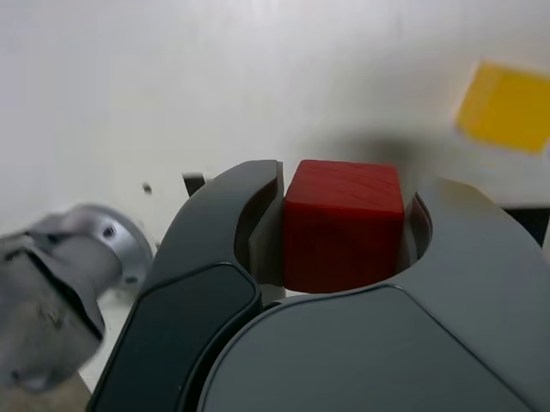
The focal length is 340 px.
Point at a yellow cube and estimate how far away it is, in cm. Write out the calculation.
Pixel: (505, 107)
Opposite edges: (499, 146), (515, 68)
Span in pixels = √((515 − 499)² + (146 − 68)²) = 80 px
Physical span ≈ 4.2 cm
Distance from the camera = focal length × physical span ÷ span in pixels = 340 × 4.2 ÷ 80 = 17.9 cm
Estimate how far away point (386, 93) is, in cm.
22.4
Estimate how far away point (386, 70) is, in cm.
21.7
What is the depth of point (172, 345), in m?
0.061
